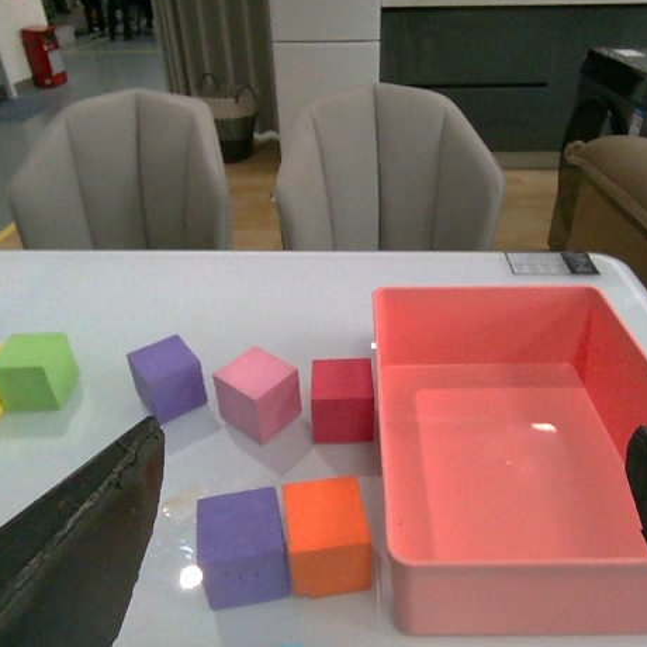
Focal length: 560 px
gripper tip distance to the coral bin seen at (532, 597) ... 13.2 inches
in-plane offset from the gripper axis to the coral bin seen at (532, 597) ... right: 4.4 inches; down: 10.9 inches
